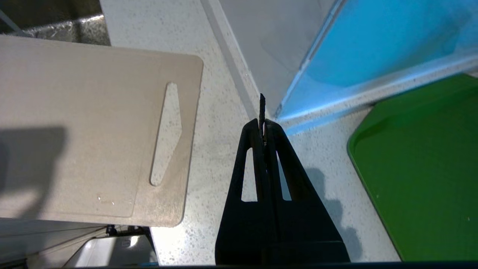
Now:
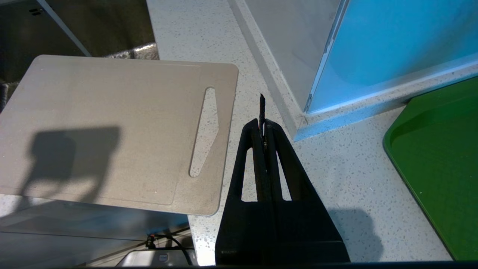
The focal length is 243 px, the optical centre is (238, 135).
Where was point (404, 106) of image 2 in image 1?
[368, 109]
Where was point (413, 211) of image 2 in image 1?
[369, 213]
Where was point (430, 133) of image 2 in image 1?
[389, 137]
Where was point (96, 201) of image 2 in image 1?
[40, 216]
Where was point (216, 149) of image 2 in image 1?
[179, 154]
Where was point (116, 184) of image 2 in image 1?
[64, 195]
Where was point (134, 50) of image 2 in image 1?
[80, 20]
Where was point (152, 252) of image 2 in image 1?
[113, 239]
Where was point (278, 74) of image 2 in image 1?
[246, 73]
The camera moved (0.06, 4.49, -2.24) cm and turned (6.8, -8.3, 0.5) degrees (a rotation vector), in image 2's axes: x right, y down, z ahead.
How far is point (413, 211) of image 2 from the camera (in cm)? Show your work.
Same point in image 1: (369, 213)
Lens distortion: small
Without the rotation = (369, 213) rotated by (-6.8, 8.3, -0.5) degrees = (428, 255)
Shift in y = 255 - 211 = 44 px
Pixels from centre = 255 - 135 = 120 px
Depth = (focal length * move down - pixels from centre * move ahead) / shift = (243 * 4.49 - 120 * (-2.24)) / 44 = (1091.07 - (-268.8)) / 44 = 1359.87 / 44 = 30.9 cm
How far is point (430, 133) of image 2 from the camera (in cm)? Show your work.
Same point in image 1: (389, 137)
Lens distortion: small
Without the rotation = (389, 137) rotated by (-6.8, 8.3, -0.5) degrees = (445, 166)
Shift in y = 166 - 133 = 33 px
Pixels from centre = 166 - 135 = 31 px
Depth = (focal length * move down - pixels from centre * move ahead) / shift = (243 * 4.49 - 31 * (-2.24)) / 33 = (1091.07 - (-69.44)) / 33 = 1160.51 / 33 = 35.2 cm
